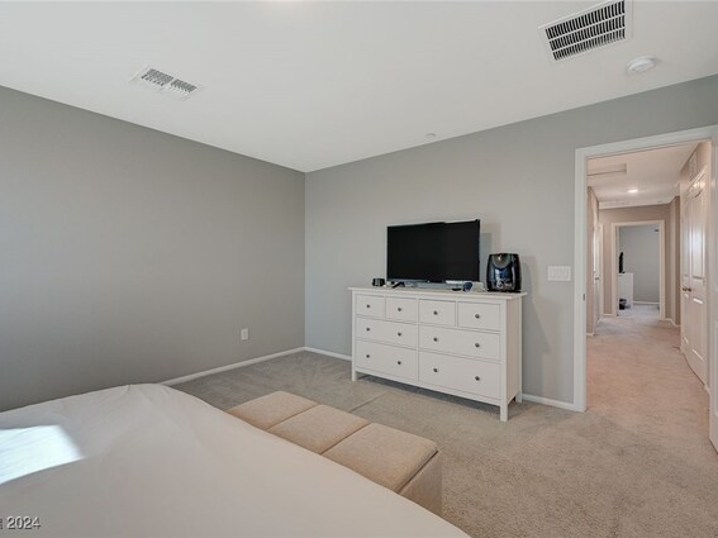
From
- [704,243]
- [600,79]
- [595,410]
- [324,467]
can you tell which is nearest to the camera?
[324,467]

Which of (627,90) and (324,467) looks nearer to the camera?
(324,467)

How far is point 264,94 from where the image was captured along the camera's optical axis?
2693 mm

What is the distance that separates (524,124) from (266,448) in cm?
326

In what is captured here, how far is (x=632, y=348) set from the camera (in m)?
4.84

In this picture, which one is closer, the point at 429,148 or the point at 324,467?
the point at 324,467

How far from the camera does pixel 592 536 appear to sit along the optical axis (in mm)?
1506

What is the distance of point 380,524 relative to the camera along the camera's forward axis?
0.81 metres

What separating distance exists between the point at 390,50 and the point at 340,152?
79.0 inches

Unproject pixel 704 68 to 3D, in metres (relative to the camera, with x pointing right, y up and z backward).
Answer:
(2.33, 1.35, -2.22)

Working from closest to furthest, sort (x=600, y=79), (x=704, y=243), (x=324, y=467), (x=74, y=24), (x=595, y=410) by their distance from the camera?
(x=324, y=467) → (x=74, y=24) → (x=600, y=79) → (x=595, y=410) → (x=704, y=243)

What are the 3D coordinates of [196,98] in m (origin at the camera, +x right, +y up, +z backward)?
(-1.27, 1.35, -2.78)

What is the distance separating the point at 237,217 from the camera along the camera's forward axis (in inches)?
163

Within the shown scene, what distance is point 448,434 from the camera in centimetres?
245

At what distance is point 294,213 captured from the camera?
481 centimetres

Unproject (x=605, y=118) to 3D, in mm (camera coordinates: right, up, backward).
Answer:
(1986, 1211, -2680)

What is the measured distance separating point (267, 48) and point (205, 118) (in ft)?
4.33

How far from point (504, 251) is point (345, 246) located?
6.68 ft

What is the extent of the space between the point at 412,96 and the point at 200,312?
3.02 metres

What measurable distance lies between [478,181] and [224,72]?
2.35m

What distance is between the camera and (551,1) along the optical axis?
1.69m

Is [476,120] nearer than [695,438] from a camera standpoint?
No

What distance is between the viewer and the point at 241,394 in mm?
3289
